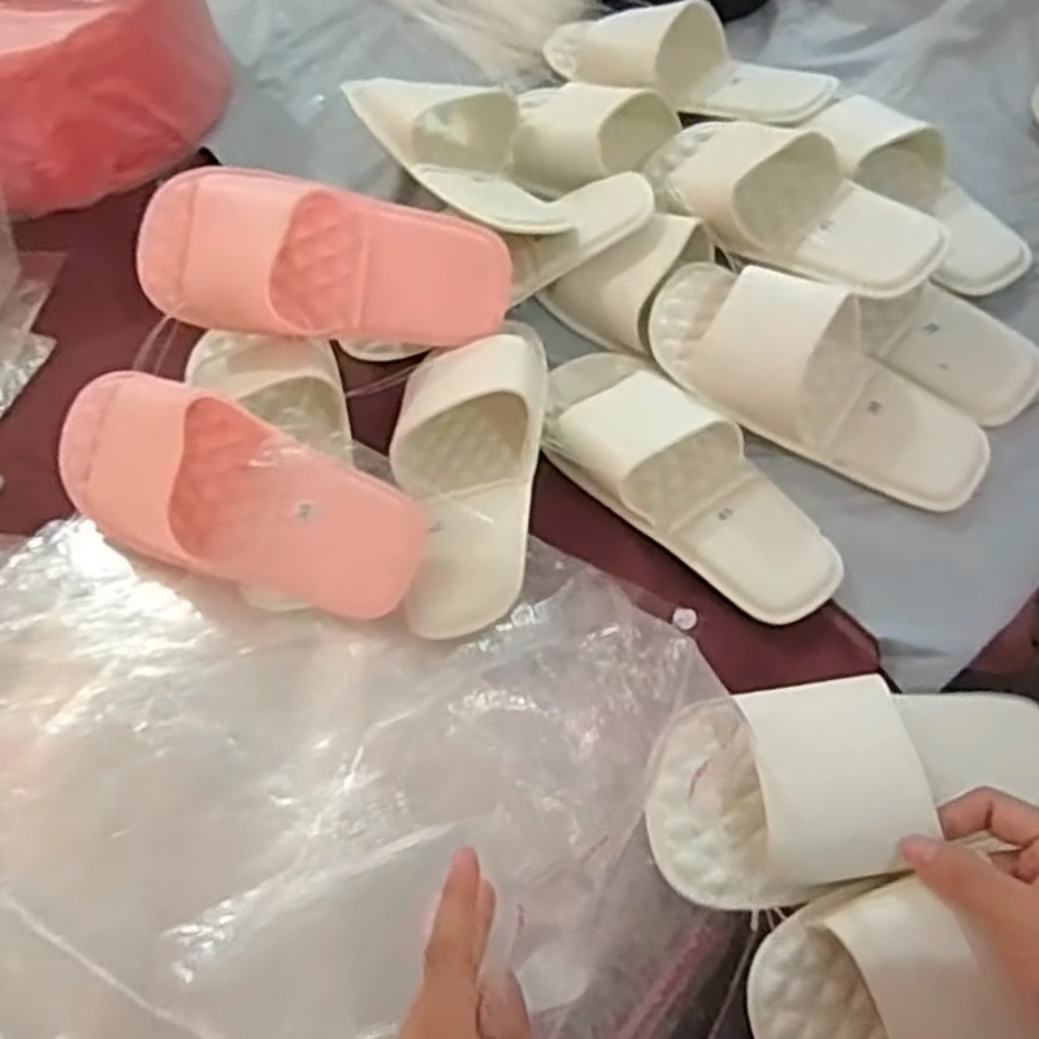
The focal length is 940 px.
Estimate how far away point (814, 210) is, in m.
0.613
